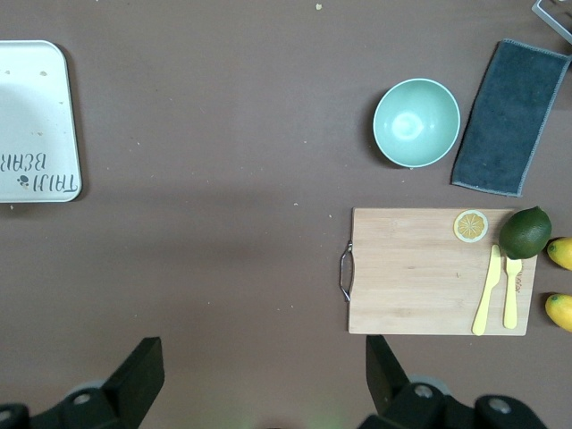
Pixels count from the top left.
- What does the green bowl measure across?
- Approximately 0.130 m
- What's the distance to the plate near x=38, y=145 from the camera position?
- Approximately 0.597 m
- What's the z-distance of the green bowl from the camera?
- Approximately 0.564 m
